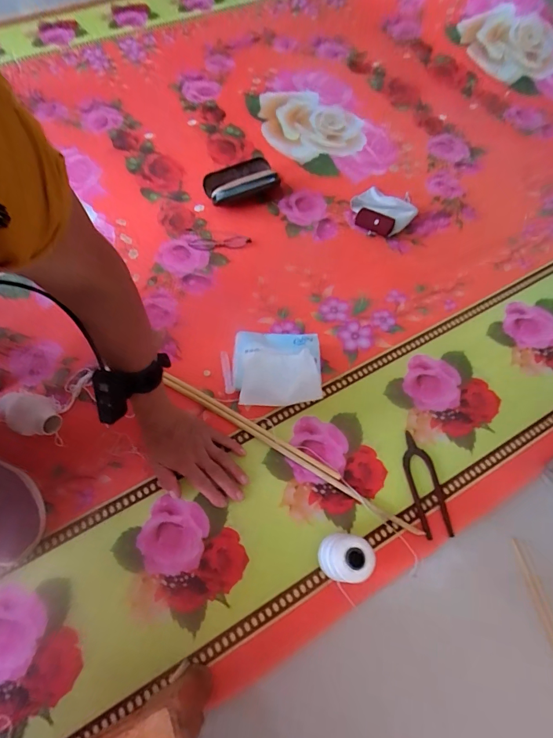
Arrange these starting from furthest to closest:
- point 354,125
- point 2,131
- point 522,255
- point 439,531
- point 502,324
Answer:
point 354,125, point 522,255, point 502,324, point 439,531, point 2,131

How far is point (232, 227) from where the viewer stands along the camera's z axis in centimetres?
72.5

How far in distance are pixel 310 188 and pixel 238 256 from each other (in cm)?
23.0

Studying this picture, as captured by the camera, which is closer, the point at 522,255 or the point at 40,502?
the point at 40,502

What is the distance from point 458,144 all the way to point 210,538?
37.45 inches

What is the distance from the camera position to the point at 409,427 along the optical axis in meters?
0.594

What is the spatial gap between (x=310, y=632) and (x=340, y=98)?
107.5cm

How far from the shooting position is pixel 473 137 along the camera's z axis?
0.860m

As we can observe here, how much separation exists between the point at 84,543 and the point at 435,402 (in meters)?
0.558

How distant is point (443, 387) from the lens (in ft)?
2.056

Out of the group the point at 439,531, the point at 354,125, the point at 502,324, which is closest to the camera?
the point at 439,531

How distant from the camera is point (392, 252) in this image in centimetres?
74.0

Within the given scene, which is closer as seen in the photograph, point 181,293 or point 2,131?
point 2,131

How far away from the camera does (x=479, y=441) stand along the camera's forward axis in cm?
58.4

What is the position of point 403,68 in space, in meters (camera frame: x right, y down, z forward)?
(0.299, -0.704, 0.885)

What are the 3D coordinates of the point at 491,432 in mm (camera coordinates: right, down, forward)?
(336, 99, 588)

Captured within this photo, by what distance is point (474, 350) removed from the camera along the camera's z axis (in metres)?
0.648

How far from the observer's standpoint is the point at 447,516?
538 millimetres

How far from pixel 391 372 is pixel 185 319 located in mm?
368

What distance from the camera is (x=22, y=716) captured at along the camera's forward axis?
434 millimetres

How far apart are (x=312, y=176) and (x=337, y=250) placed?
18.3 centimetres

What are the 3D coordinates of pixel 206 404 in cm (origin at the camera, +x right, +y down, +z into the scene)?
(-11.1, 5.7, 60.0)
